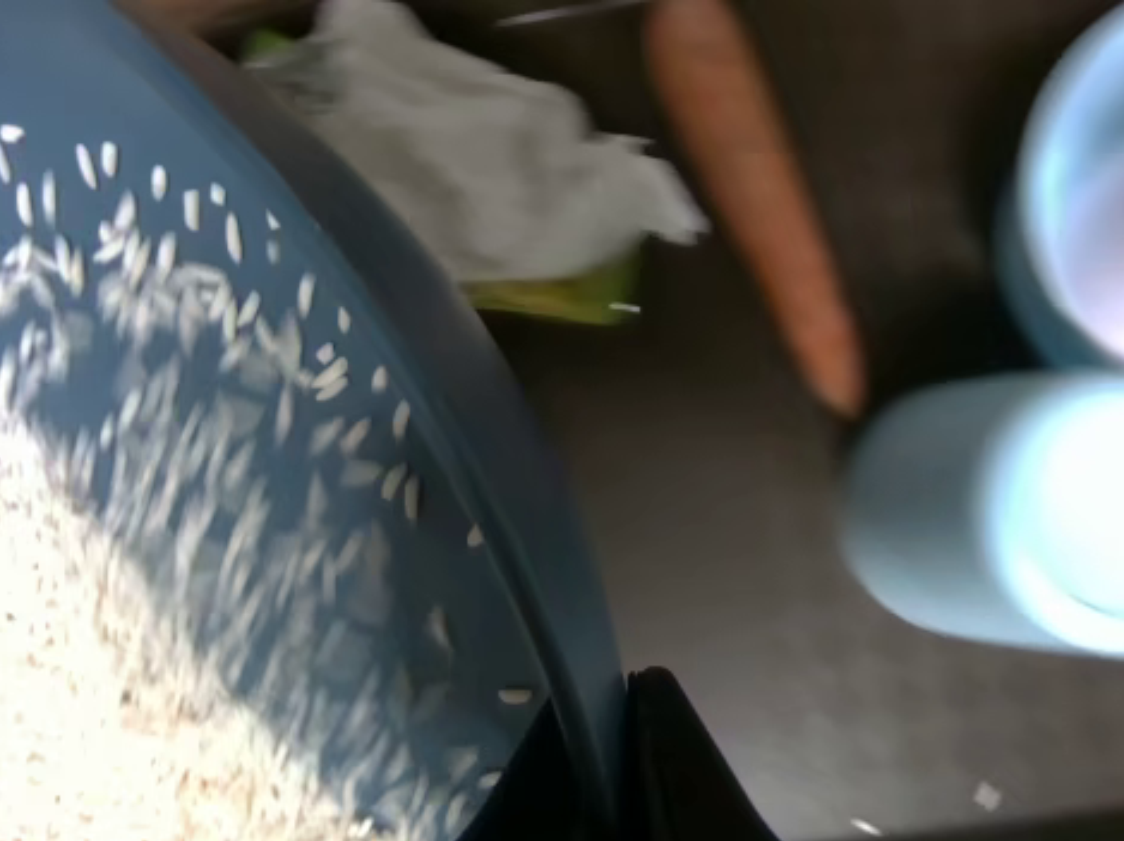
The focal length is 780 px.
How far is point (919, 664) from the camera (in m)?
0.232
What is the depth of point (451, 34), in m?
0.258
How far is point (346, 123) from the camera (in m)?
0.232
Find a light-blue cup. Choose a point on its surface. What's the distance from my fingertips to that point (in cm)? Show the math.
Where the fingertips would meet: at (600, 708), depth ≈ 9.5 cm
Light-blue cup: at (1062, 528), depth ≈ 15.1 cm
Forward = object depth − fingertip depth = 15.1 − 9.5 = 5.6 cm
Right of the fingertips ≈ 9.0 cm
Down from the fingertips ≈ -1.5 cm
Straight-line distance = √(forward² + right² + down²) = √(5.6² + 9.0² + (-1.5)²) = 10.7 cm
